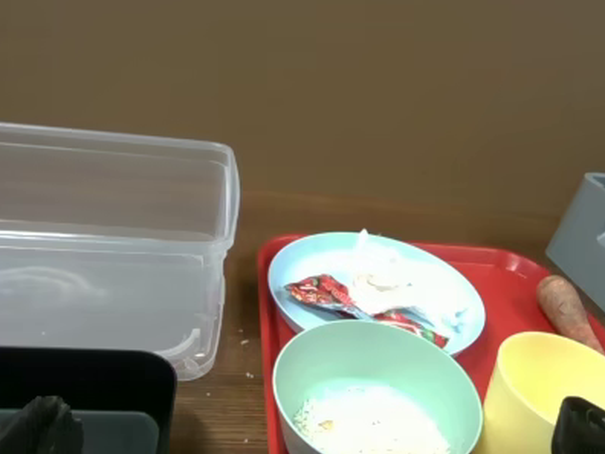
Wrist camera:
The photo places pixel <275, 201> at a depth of 23.4 inches.
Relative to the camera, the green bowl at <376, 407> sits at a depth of 12.4 inches.
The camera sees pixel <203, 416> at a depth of 11.9 inches.
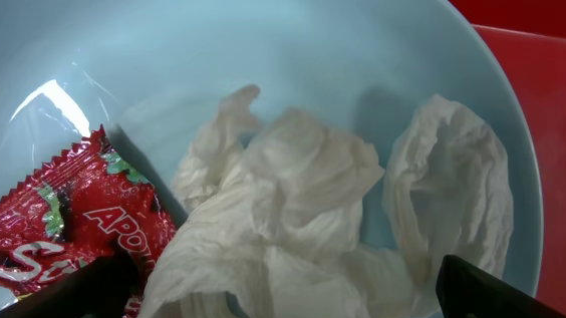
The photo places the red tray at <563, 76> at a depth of 4.6 inches.
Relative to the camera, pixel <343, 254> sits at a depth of 3.8 inches.
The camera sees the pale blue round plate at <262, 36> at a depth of 3.8 inches.
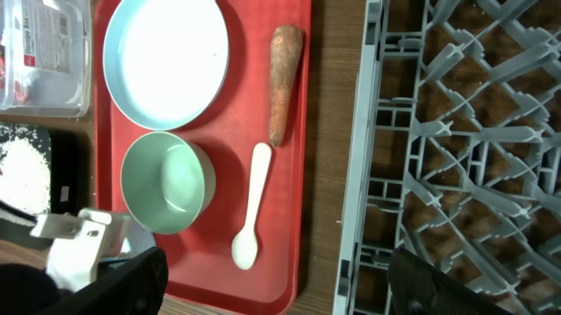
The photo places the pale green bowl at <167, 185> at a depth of 14.9 inches.
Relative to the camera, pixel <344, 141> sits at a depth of 12.0 inches.
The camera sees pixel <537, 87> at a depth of 9.7 inches.
